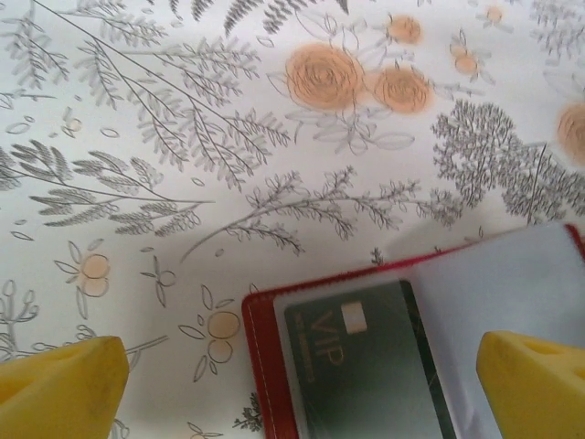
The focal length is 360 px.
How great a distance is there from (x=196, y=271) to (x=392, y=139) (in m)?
0.111

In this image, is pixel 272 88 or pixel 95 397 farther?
pixel 272 88

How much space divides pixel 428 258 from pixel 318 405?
78mm

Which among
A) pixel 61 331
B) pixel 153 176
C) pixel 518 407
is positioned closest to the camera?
pixel 518 407

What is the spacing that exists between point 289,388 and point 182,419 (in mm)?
42

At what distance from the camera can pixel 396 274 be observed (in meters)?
0.154

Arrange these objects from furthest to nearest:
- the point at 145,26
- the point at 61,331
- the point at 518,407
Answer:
the point at 145,26 → the point at 61,331 → the point at 518,407

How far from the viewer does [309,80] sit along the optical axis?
18.1 cm

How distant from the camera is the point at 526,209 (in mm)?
172

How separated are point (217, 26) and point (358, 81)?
0.260 ft

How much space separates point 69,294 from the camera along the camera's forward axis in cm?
14.2

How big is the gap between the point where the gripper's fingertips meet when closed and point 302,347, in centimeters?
4.7

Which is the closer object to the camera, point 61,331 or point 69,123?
point 61,331

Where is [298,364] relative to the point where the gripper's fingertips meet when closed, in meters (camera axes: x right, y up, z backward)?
(-0.001, -0.021, -0.043)

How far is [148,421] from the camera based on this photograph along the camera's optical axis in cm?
13.2

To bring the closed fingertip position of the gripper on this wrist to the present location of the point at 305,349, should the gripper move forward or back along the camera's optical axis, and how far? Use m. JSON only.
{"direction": "forward", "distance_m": 0.044}

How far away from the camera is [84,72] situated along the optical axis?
0.170m

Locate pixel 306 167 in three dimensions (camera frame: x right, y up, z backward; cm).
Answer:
(0.5, 2.4, -16.7)

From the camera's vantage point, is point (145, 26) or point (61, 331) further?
point (145, 26)

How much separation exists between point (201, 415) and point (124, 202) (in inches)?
3.65

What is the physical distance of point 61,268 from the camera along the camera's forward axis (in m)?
0.144

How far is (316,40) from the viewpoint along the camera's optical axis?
0.618ft

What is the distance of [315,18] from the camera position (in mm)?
192

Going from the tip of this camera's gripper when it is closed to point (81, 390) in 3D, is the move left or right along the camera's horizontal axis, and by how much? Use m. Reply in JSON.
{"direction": "left", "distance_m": 0.049}

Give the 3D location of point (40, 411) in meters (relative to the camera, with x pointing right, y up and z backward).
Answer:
(-0.047, -0.035, -0.065)

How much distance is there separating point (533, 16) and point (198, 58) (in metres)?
0.195

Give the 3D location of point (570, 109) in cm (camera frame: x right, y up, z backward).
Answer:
(15.0, 6.0, -19.2)
